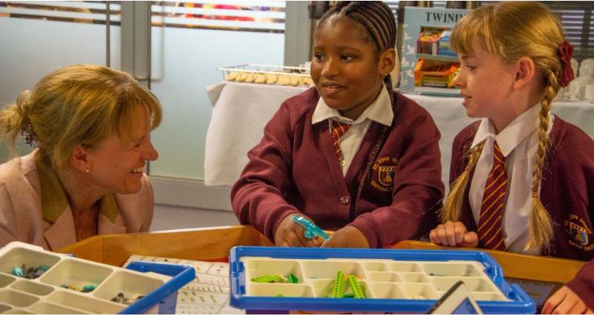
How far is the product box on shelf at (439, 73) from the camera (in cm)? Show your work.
Endpoints: (413, 71), (456, 74)
True span ≈ 15.4 cm
Span in pixels = sqrt((456 - 413)^2 + (74 - 71)^2) = 43 px
Focal length ≈ 750 px
Distance from the camera = focal length * true span / span in pixels = 750 * 15.4 / 43 = 268.6 cm
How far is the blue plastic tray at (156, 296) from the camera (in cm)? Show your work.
Endpoints: (125, 268), (193, 268)
True span ≈ 8.1 cm
Span in pixels = 193 - 125 = 68 px
Distance from the camera = focal length * true span / span in pixels = 750 * 8.1 / 68 = 89.3 cm
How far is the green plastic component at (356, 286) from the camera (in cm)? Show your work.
Endpoints: (351, 274), (361, 298)
True span ≈ 3.4 cm
Span in pixels = sqrt((361 - 351)^2 + (298 - 274)^2) = 26 px
Distance from the camera = focal length * true span / span in pixels = 750 * 3.4 / 26 = 98.1 cm
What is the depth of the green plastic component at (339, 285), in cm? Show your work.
Endpoints: (339, 270), (338, 297)
True span ≈ 3.6 cm
Span in pixels = sqrt((339 - 338)^2 + (297 - 270)^2) = 27 px
Distance from the camera = focal length * true span / span in pixels = 750 * 3.6 / 27 = 100.0 cm
